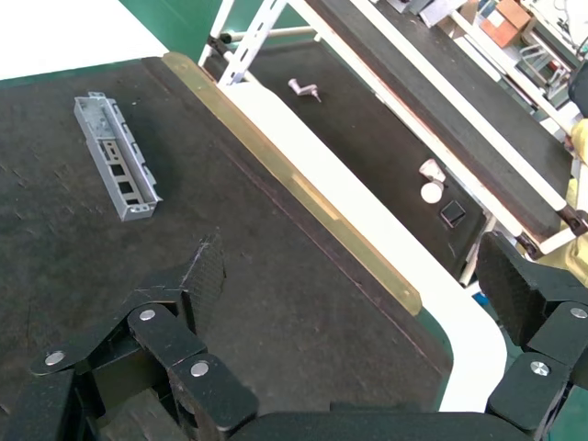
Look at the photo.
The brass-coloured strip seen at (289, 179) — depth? 48.2 centimeters from the camera.
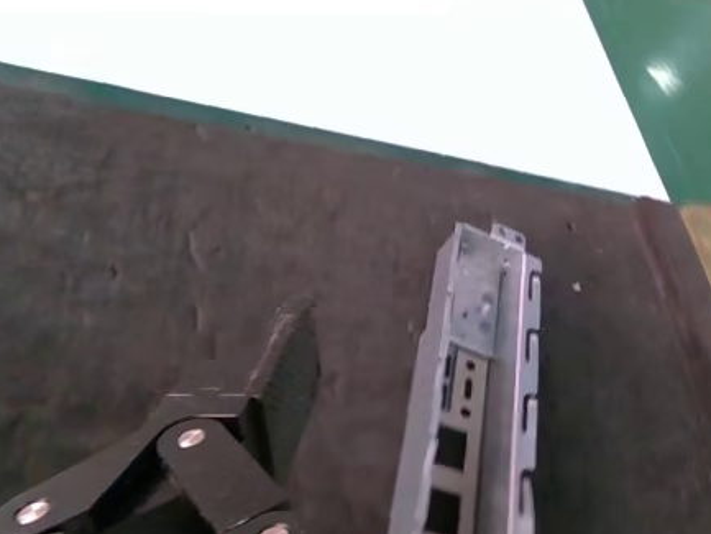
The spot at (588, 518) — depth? 21.7 centimeters from the camera.
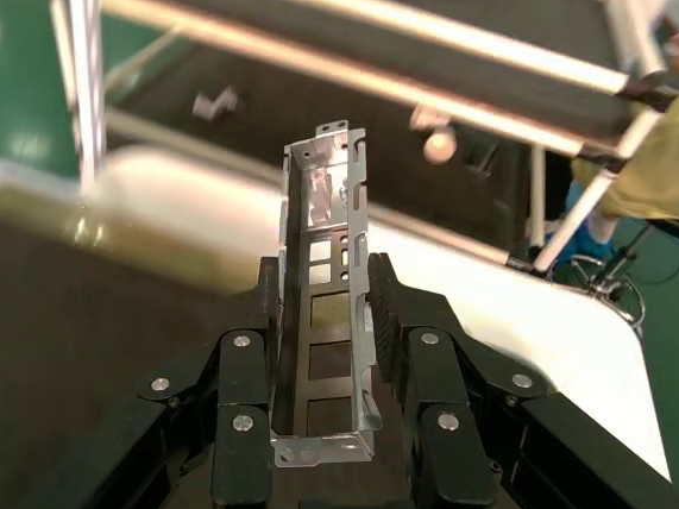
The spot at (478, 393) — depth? 11.3 centimeters from the camera.
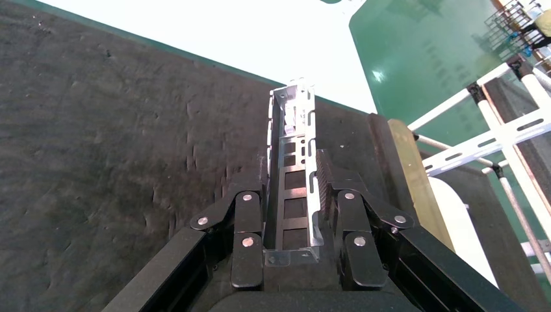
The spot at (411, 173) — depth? 29.9 centimeters from the camera.
